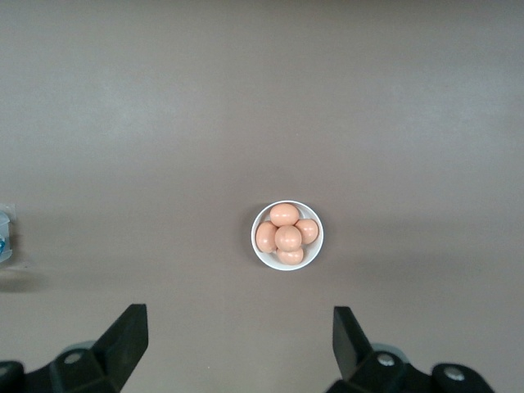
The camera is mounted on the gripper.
- 0.036 m of clearance, enough for the egg seen at (284, 213)? True or false?
- False
- Distance of the bowl seen at (312, 250) relative to the egg seen at (284, 213)?
- 0.080 m
